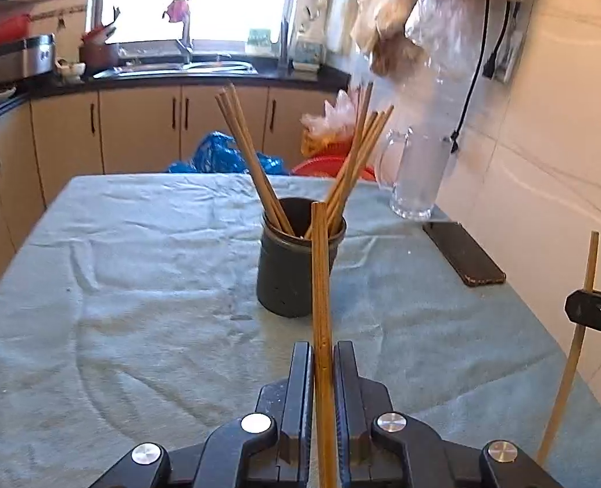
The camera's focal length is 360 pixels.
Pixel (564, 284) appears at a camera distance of 19in.
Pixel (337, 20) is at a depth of 58in.
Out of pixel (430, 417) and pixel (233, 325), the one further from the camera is pixel (233, 325).
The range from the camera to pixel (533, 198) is 22in.
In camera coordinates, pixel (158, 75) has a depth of 51in.
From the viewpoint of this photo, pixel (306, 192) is 25in away.
